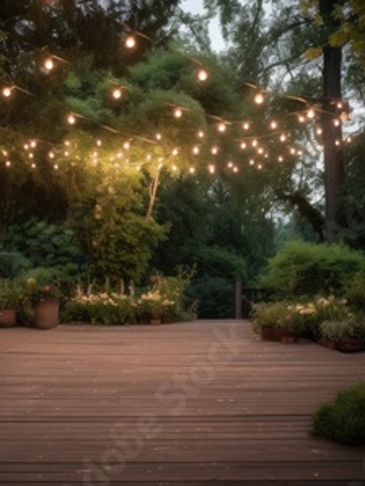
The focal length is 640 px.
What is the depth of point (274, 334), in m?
9.742
